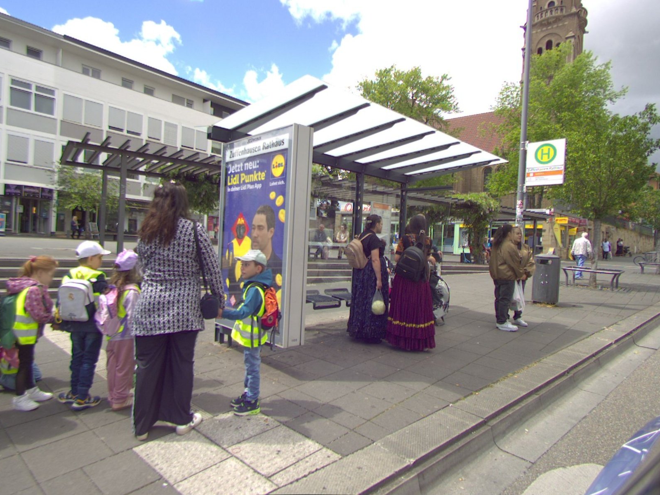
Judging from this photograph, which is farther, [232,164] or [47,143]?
[47,143]

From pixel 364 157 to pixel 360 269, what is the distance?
75.2 inches

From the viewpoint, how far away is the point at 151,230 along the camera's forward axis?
2.58m

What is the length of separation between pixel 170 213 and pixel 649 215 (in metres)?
24.9

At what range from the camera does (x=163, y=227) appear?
2.57 meters

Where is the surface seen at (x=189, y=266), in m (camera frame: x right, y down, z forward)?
(-0.93, 0.12, 2.66)

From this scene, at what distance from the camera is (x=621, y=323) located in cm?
716

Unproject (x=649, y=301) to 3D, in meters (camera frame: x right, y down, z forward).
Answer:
(7.23, 1.19, 9.75)

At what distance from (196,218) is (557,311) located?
7549mm

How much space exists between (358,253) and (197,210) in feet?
8.70

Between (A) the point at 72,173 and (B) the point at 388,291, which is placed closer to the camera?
(B) the point at 388,291

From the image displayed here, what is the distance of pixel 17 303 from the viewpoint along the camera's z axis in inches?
111

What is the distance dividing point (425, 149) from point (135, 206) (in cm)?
3035

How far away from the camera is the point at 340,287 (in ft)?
19.6

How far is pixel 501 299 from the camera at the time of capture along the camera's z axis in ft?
21.2

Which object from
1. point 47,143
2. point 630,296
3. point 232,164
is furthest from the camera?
point 47,143

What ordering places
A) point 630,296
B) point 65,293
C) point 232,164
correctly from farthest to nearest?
point 630,296
point 232,164
point 65,293

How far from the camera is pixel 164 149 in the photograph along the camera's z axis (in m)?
9.82

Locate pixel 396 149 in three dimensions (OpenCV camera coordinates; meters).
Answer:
(0.96, -1.37, 6.02)

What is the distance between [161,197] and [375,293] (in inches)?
123

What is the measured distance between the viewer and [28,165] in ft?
83.6

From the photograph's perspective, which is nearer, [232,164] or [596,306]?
[232,164]

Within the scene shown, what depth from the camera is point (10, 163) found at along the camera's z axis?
24.7 m
